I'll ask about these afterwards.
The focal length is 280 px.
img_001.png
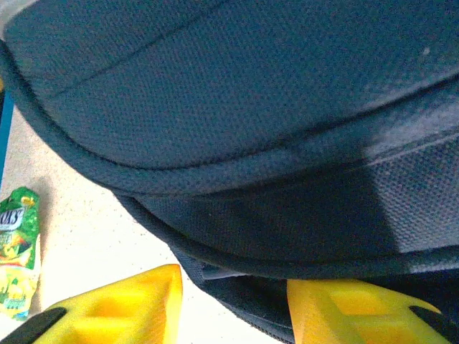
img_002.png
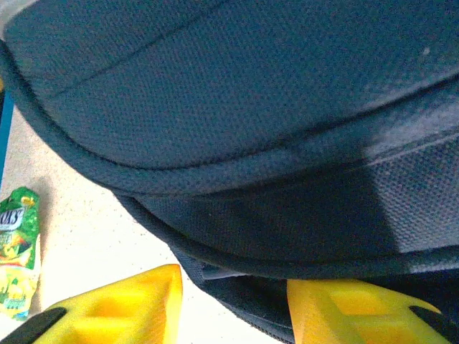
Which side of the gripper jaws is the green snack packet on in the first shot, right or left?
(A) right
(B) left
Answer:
(B) left
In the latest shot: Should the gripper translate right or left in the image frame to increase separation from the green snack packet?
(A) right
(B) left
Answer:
(A) right
